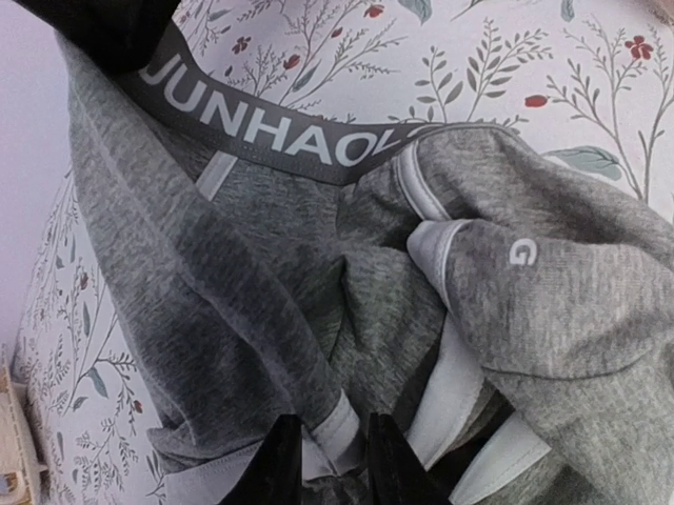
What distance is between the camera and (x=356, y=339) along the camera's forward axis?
0.114 meters

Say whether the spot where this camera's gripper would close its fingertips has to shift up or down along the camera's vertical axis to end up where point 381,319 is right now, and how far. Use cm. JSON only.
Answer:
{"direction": "up", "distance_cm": 3.0}

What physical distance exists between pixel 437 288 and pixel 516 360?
0.094 feet

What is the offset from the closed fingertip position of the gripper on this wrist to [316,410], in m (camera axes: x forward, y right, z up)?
(0.003, -0.005, 0.005)

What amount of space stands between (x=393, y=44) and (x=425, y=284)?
0.125 meters

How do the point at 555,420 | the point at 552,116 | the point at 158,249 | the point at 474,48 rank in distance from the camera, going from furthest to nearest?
1. the point at 474,48
2. the point at 552,116
3. the point at 158,249
4. the point at 555,420

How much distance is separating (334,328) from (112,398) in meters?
0.198

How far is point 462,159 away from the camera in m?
0.098

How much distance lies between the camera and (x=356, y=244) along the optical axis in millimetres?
124

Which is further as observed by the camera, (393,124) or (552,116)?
(393,124)

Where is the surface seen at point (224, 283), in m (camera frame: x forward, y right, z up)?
(0.086, -0.027, -0.009)

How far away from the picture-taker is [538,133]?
0.118 m

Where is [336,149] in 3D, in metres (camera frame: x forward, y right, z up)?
(0.146, 0.001, 0.041)

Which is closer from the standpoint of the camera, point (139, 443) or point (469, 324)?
point (469, 324)

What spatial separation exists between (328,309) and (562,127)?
4.41 inches

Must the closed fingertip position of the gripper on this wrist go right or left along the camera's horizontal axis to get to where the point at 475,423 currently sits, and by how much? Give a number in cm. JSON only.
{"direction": "right", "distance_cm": 4.0}

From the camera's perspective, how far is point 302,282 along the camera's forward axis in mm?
121

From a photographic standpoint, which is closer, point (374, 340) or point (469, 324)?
point (469, 324)

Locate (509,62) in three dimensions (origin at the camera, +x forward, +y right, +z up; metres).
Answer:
(0.128, 0.075, 0.080)

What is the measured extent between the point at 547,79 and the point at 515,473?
0.144 metres

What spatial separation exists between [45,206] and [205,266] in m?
0.409

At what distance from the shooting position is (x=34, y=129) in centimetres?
28.9

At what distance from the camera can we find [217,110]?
136 millimetres

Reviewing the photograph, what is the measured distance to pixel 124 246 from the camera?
95 mm

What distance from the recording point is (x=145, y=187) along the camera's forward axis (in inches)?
3.17

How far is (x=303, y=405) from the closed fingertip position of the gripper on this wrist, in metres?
0.012

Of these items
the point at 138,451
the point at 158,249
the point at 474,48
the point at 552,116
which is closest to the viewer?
the point at 158,249
